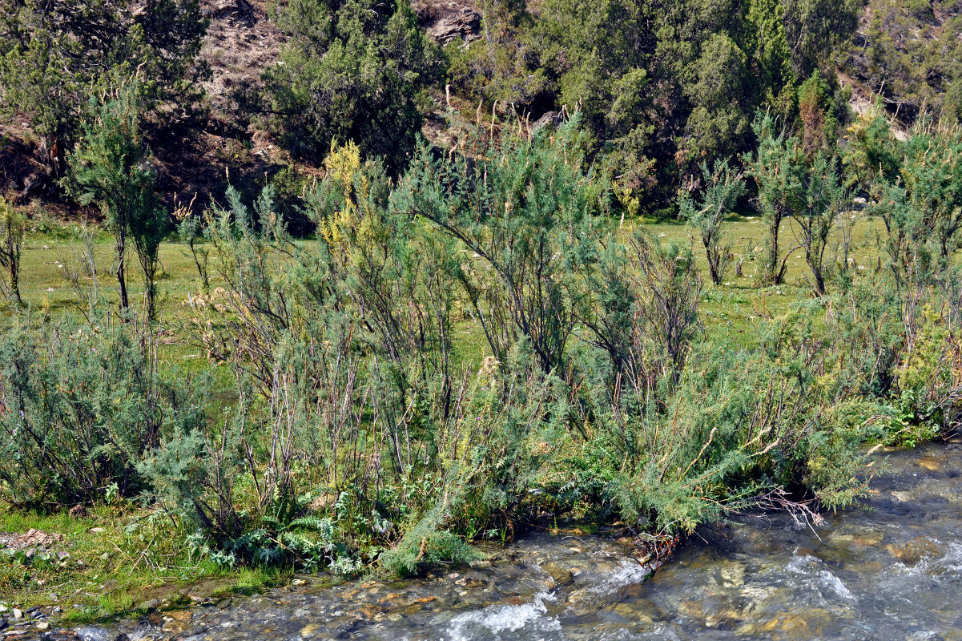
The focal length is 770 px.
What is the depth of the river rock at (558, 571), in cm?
682.0
